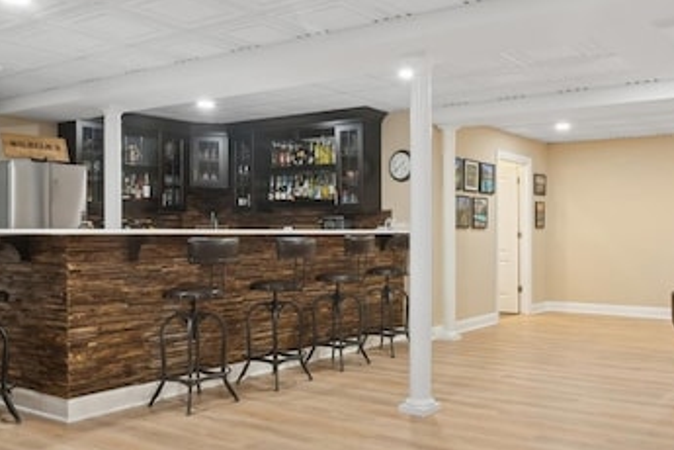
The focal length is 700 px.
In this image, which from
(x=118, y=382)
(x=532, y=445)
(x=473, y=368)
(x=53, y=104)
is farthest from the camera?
(x=53, y=104)

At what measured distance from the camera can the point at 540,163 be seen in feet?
32.1

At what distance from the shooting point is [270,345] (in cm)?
603

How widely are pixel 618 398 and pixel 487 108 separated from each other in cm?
346

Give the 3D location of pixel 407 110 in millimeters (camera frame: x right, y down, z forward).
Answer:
(769, -1220, 7482)

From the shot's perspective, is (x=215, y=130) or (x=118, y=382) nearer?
(x=118, y=382)

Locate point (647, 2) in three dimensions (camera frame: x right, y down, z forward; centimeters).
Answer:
(163, -117, 354)

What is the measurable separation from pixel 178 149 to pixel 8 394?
4.30m

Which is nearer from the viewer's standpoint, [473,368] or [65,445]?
[65,445]

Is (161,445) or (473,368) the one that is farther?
(473,368)

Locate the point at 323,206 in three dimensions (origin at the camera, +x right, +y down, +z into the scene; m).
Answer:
(-0.13, -0.21, 7.96)

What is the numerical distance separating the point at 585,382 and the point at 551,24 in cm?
284

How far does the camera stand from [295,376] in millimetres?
5775

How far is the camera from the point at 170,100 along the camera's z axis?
661 centimetres

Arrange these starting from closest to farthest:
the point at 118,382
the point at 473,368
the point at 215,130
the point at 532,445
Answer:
the point at 532,445 < the point at 118,382 < the point at 473,368 < the point at 215,130

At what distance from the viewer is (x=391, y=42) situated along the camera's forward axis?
453cm

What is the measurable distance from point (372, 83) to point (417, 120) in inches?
66.5

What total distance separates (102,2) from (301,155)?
12.9 ft

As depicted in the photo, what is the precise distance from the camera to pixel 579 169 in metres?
9.70

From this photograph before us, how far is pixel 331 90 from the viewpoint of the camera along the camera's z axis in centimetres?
669

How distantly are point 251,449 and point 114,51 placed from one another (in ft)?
10.6

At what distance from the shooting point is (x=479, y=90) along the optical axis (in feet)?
21.5

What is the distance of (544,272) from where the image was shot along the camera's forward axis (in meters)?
9.89
